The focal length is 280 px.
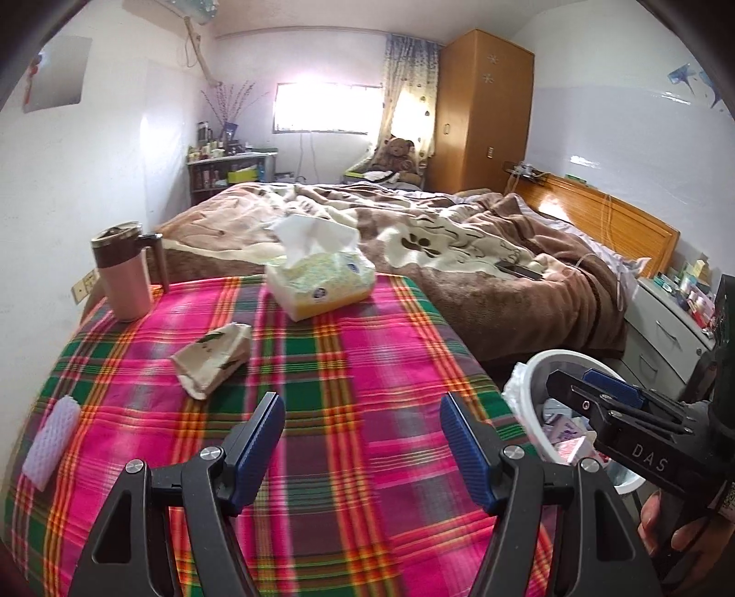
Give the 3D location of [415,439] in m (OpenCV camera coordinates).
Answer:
(0.044, 0.102, 0.230)

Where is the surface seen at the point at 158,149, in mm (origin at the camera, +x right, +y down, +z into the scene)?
(-1394, -1171, 1252)

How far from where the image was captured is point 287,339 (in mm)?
324

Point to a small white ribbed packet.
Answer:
[53, 439]

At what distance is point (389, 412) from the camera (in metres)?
0.252

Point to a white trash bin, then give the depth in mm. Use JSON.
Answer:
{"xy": [538, 395], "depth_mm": 368}

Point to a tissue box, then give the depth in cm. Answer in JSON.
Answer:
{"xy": [319, 285], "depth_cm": 34.5}

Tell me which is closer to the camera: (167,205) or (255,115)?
(167,205)

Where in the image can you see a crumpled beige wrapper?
[214,358]

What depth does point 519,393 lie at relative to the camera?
28.3 centimetres

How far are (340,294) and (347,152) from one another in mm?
2485

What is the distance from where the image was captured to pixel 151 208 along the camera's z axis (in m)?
1.364

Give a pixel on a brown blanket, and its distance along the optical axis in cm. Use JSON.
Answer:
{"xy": [483, 257], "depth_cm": 84.7}

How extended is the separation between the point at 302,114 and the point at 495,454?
9.247ft

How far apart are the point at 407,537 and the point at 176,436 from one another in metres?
0.208

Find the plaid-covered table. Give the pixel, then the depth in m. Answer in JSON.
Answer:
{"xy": [368, 368], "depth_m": 0.298}

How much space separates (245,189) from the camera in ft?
4.231

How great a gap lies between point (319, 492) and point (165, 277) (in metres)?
0.353

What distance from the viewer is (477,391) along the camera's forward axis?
0.280 m

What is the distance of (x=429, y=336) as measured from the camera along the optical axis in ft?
1.154

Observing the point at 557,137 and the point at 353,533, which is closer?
the point at 353,533

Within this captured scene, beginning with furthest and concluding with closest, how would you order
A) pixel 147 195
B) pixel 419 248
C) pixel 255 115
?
pixel 255 115, pixel 147 195, pixel 419 248

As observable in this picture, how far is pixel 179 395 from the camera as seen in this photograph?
23.4 cm
